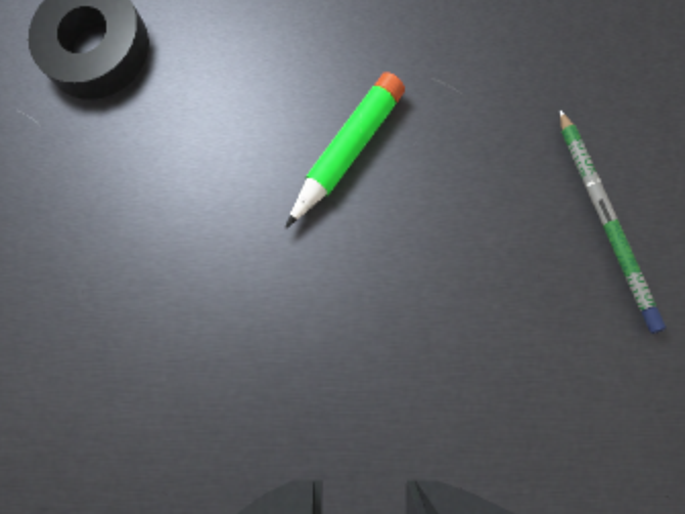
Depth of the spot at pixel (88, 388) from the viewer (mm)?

339

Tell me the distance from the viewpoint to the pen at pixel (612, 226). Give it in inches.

13.1

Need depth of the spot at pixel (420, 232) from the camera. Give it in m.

0.350

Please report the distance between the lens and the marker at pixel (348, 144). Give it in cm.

35.1

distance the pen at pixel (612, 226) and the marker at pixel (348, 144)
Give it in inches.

5.8

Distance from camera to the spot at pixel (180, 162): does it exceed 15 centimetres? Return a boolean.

true

